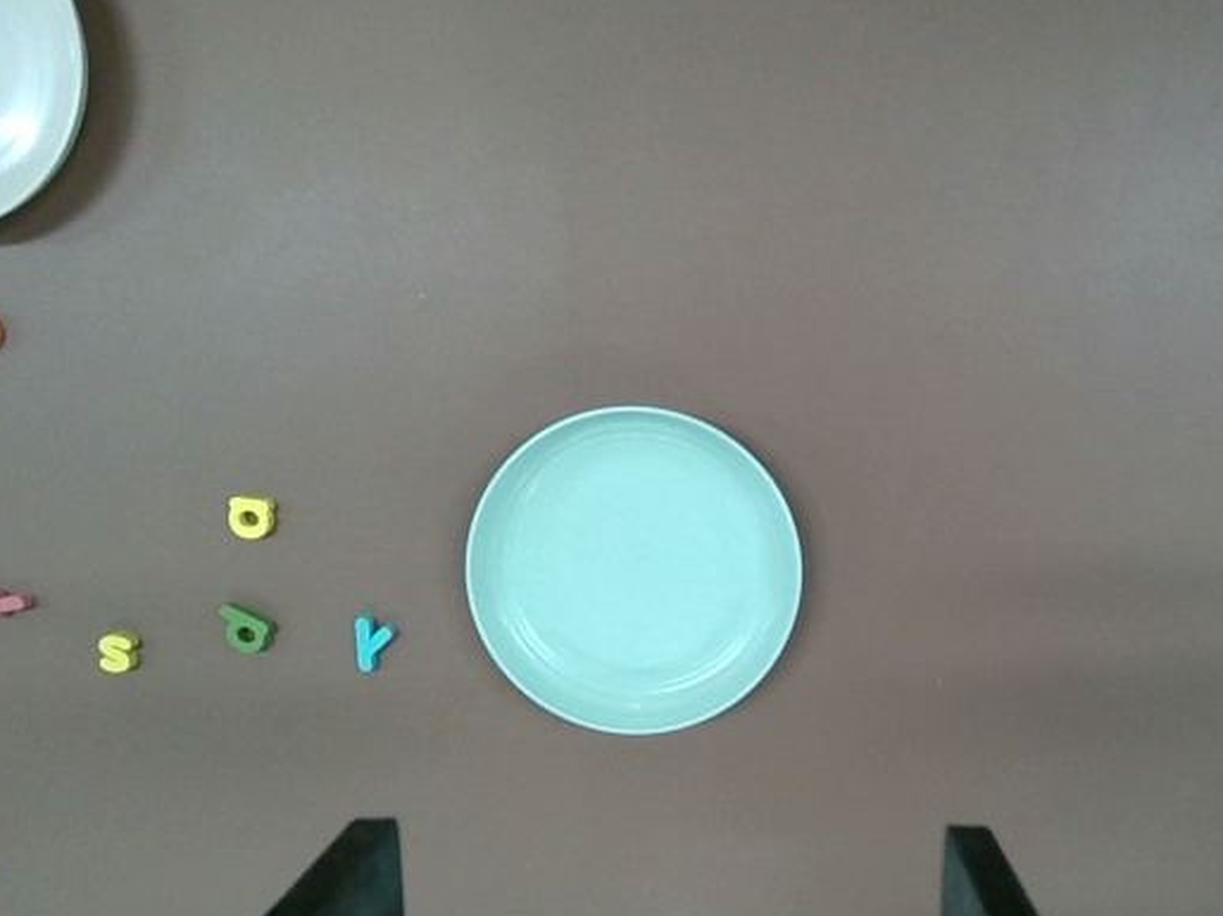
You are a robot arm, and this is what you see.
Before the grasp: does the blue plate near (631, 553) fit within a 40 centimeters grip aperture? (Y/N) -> Y
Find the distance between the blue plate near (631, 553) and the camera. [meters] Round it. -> 0.56 meters
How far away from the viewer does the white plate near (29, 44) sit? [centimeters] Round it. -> 51 centimeters
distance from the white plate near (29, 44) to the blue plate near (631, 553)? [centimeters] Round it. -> 44 centimeters
